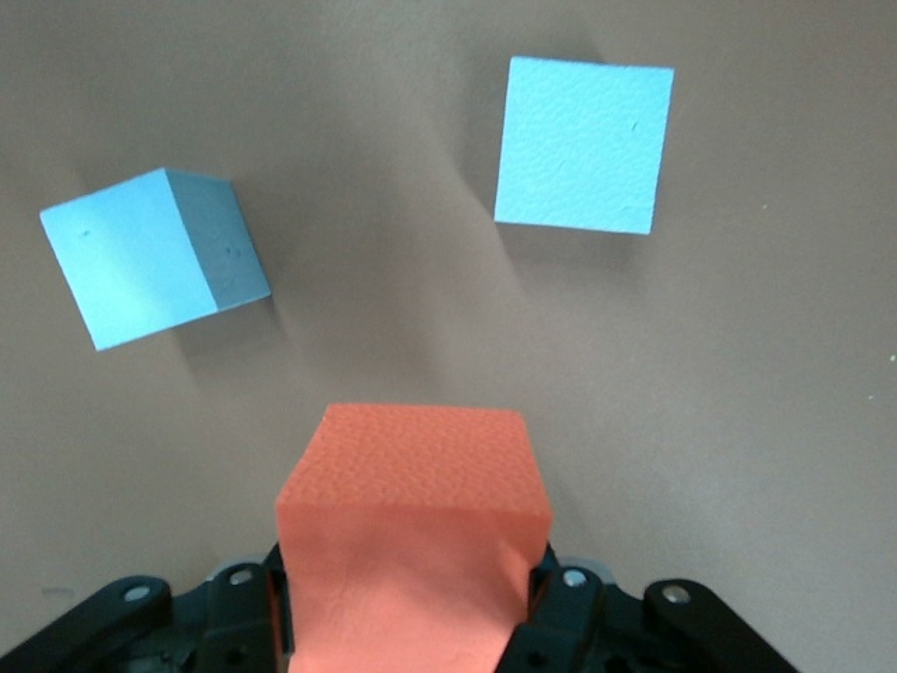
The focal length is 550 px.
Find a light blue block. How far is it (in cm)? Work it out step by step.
Position in the image: (583, 122)
Edges: (575, 228), (592, 63)
Size in the image = sqrt((592 - 575)^2 + (228 - 63)^2) = 166 px
Actual size: about 5.9 cm
Distance from the camera = focal length * actual size / size in the image = 550 * 5.9 / 166 = 19.5 cm
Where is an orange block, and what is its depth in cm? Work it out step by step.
Position in the image: (415, 511)
Edges: (279, 538), (547, 538)
Size in the image = 547 - 279 = 268 px
Actual size: about 5.7 cm
Distance from the camera = focal length * actual size / size in the image = 550 * 5.7 / 268 = 11.7 cm
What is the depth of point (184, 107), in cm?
26.8
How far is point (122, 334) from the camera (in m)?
0.233
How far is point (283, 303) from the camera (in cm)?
28.5
